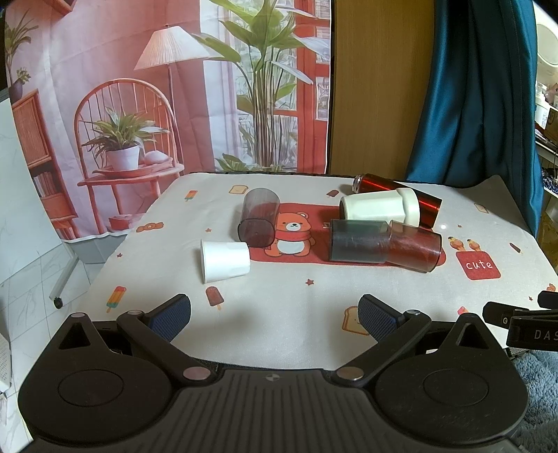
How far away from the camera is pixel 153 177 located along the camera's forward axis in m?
0.818

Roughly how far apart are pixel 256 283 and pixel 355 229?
0.165 meters

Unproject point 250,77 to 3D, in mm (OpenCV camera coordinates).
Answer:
(-69, -461, 661)

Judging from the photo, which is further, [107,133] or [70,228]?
[70,228]

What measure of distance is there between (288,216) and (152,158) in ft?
1.838

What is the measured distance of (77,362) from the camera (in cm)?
5.2

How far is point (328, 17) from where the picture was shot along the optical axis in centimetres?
54.9

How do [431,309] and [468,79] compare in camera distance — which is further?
[468,79]

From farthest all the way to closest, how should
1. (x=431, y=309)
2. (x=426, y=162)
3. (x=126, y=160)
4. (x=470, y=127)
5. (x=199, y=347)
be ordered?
1. (x=126, y=160)
2. (x=426, y=162)
3. (x=470, y=127)
4. (x=431, y=309)
5. (x=199, y=347)

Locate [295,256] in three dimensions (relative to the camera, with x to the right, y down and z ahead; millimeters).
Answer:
(34, 34, 415)

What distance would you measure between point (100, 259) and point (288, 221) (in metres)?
1.009

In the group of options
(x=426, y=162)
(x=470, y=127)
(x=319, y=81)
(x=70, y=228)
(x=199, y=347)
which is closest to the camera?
(x=199, y=347)

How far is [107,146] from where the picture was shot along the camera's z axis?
723 millimetres

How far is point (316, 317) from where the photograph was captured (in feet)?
1.059

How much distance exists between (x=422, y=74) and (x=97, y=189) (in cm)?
110.9

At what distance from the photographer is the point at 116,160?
29.84 inches

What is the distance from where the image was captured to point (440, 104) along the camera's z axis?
0.475 meters

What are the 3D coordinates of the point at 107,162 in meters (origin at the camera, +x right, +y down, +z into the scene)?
(-0.582, -0.256, 0.757)

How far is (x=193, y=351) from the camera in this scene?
284 millimetres

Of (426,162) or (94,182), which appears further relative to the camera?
(94,182)

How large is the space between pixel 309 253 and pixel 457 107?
0.513 m

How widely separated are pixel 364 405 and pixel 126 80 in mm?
890

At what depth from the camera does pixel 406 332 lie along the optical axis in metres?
0.078
